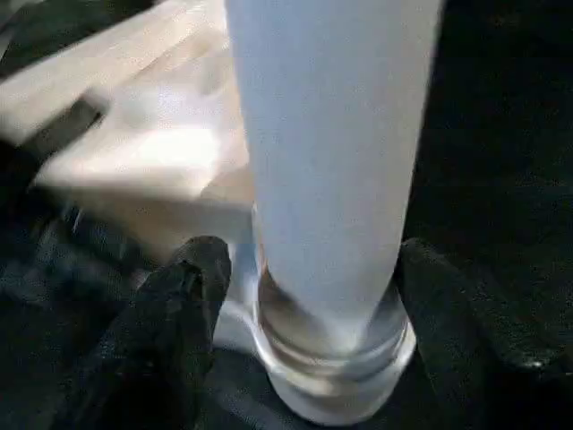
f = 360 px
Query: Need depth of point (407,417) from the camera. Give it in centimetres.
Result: 14.2 centimetres
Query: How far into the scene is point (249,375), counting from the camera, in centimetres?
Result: 16.4 centimetres
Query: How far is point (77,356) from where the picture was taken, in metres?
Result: 0.184 metres
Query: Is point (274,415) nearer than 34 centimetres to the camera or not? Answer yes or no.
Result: Yes
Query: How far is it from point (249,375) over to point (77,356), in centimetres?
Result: 9.5 centimetres
